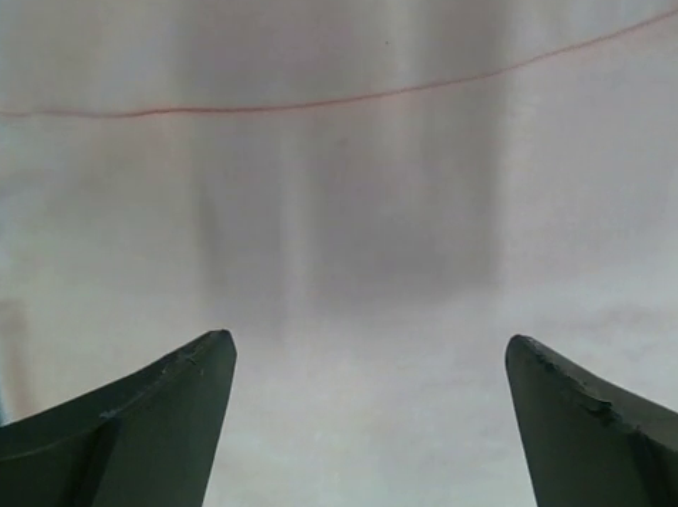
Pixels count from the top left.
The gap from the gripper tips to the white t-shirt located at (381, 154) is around 2 inches.
